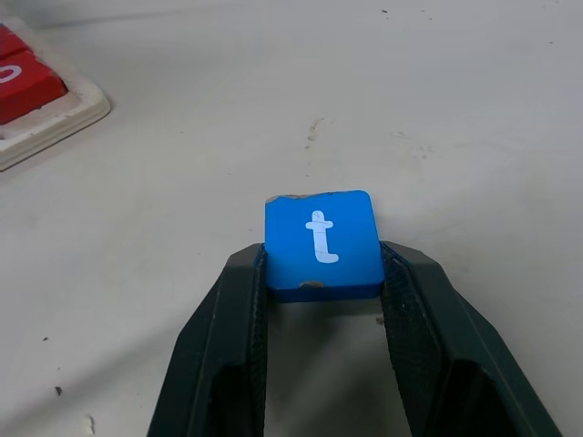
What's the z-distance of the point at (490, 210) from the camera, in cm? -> The camera is 11.3 cm from the point at (490, 210).
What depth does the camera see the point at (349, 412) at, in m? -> Roughly 0.081 m from the viewpoint.
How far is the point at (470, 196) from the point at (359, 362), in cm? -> Roughly 6.6 cm in a straight line.
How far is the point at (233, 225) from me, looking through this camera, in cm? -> Maybe 11.5 cm.
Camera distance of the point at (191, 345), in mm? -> Its depth is about 63 mm.
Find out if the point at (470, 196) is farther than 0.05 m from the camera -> Yes
